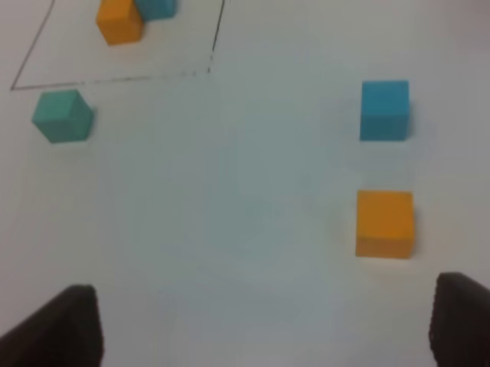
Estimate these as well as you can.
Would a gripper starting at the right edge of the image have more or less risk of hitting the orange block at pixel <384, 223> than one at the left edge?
more

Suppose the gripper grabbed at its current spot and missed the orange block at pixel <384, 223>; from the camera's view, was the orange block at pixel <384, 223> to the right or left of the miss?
right

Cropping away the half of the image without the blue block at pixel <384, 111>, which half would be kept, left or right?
right

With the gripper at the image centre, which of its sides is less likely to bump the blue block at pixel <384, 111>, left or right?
left

